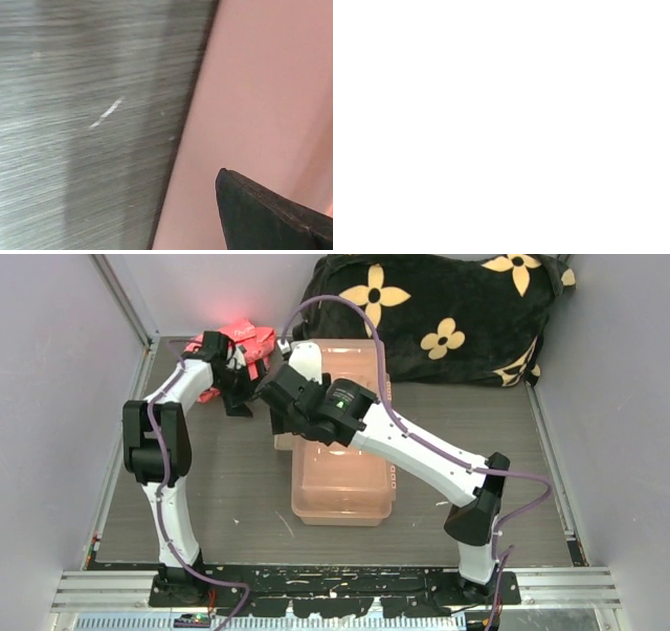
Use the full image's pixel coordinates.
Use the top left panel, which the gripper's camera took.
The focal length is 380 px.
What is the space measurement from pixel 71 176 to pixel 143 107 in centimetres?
5.7

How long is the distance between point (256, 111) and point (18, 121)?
117mm

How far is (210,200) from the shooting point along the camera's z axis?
22.7cm

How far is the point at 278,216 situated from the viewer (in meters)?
0.100

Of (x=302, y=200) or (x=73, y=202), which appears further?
(x=73, y=202)

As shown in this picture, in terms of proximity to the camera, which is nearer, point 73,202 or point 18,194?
point 18,194

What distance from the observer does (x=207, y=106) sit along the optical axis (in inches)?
8.88

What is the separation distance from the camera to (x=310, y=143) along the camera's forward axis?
0.561ft

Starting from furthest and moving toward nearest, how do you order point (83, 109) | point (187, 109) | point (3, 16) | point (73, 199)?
point (187, 109)
point (73, 199)
point (83, 109)
point (3, 16)

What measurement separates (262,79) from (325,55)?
3.4 cm

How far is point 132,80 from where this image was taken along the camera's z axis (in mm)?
206

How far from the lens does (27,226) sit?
211mm

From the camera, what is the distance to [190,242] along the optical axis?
25.3cm

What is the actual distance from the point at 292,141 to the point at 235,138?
3.6 cm

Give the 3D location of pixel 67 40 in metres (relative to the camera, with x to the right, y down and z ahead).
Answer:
(-0.045, -0.038, 0.168)

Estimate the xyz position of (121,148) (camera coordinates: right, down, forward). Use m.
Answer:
(-0.028, 0.014, 0.227)

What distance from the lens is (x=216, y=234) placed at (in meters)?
0.227
